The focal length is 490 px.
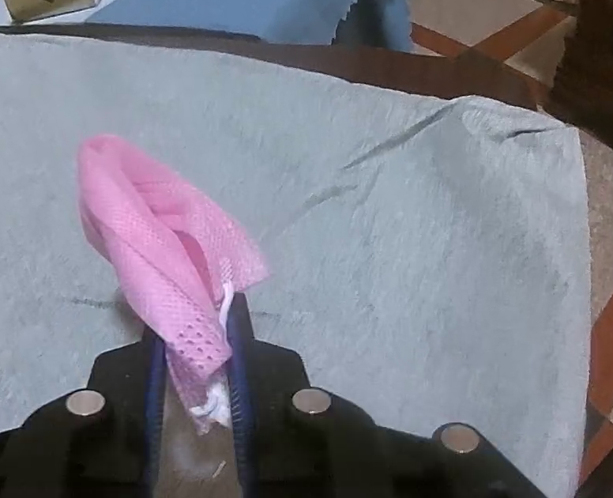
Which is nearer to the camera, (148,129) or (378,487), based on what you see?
(378,487)

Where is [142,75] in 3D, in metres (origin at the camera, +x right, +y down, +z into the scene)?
(-0.128, -0.138, 0.353)

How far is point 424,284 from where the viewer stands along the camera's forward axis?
0.218 m

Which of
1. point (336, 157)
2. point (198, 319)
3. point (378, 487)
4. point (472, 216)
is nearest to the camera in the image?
point (378, 487)

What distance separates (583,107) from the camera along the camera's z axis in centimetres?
103.8

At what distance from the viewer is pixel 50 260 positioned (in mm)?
236

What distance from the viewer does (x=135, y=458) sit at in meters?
0.066

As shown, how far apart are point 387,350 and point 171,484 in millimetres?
100

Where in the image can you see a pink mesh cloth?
(163, 231)

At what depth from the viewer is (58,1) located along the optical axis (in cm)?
46.4

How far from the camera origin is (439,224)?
240mm

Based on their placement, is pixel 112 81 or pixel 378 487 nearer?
pixel 378 487

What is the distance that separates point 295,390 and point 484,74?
1.091ft

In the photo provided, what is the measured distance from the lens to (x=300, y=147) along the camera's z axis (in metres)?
0.282

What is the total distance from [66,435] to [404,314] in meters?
0.165

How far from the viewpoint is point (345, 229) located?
0.242 meters

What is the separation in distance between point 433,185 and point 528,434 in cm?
14.1

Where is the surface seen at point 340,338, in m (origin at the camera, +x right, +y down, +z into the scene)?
(0.015, 0.038, 0.204)
